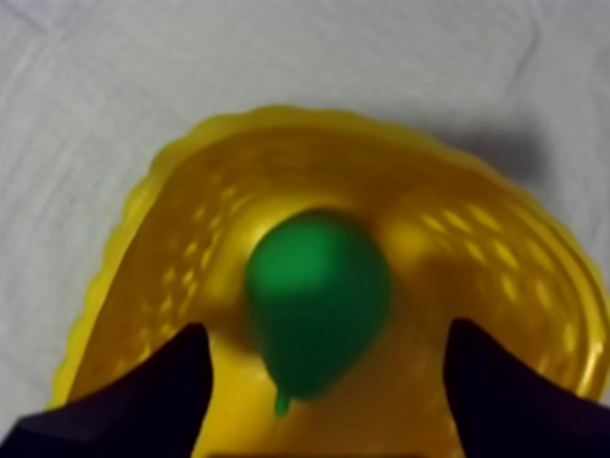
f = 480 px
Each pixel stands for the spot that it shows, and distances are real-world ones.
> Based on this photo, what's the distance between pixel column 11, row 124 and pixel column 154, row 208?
Somewhere around 0.166m.
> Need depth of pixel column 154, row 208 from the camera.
0.132m, roughly.
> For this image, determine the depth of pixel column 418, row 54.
Estimated at 0.230m.
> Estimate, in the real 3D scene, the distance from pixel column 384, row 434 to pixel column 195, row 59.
Approximately 0.215m.
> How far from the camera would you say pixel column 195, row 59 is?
That's 0.229m.
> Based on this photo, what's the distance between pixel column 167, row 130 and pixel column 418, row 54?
The distance is about 0.135m.
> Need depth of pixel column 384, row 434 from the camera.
Roughly 0.224m.
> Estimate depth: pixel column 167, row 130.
Close to 0.229m.
